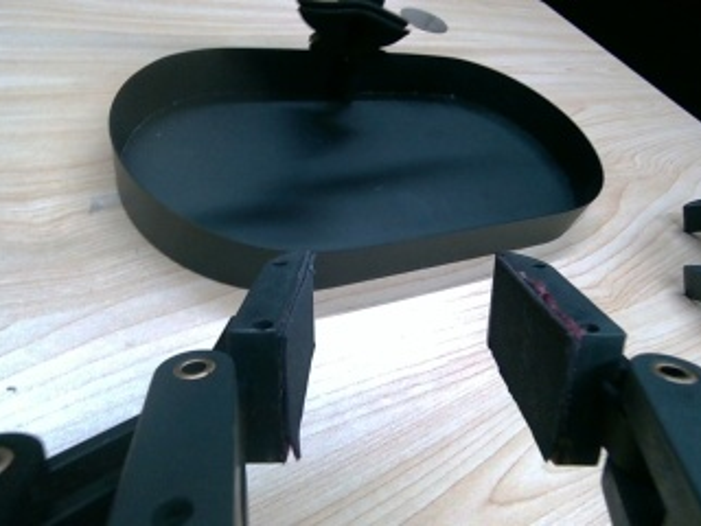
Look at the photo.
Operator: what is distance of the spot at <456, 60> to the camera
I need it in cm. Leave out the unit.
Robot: 34.3
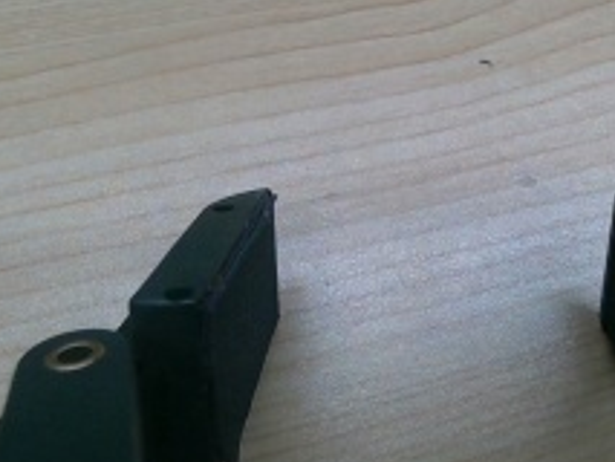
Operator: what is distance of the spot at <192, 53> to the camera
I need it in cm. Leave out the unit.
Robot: 14.1
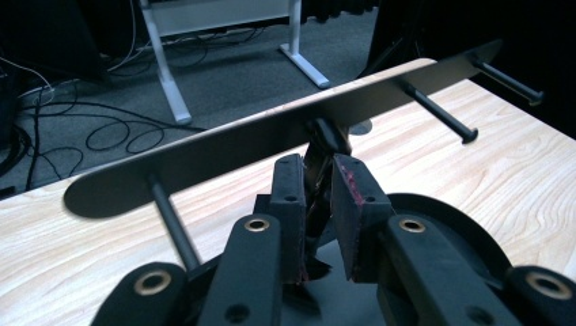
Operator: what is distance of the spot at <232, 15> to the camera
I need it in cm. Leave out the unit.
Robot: 150.7
